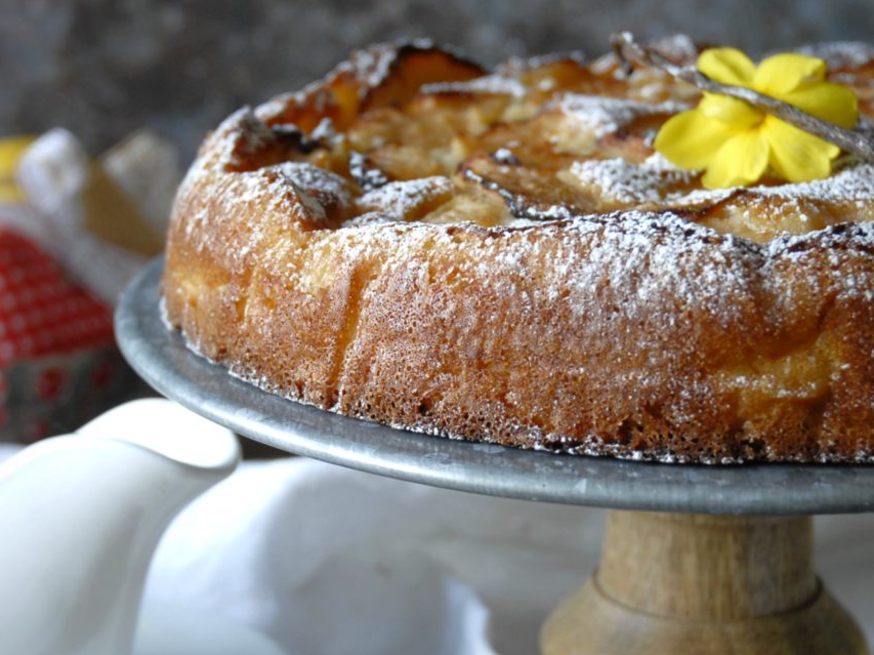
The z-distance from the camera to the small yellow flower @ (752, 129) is 61.4 centimetres.
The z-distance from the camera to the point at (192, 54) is 105.4 centimetres.
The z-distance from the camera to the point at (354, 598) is 71.4 centimetres.
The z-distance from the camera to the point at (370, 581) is 71.9 centimetres.
